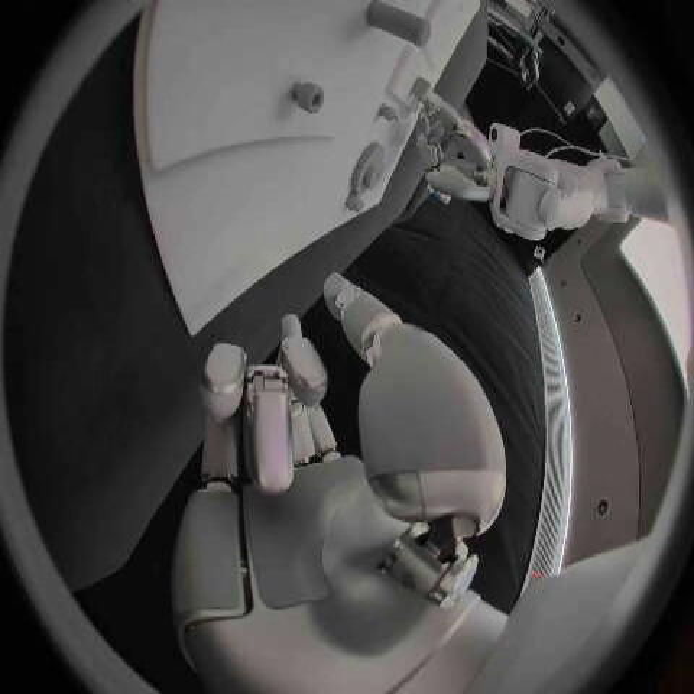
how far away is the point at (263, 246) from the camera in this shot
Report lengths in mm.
140 mm
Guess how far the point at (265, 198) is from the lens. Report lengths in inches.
4.3 in
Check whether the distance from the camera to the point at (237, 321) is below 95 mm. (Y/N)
N
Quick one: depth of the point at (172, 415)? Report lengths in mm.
141 mm
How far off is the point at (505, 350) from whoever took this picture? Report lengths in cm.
154.1 cm
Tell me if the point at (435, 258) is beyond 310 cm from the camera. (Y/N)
N
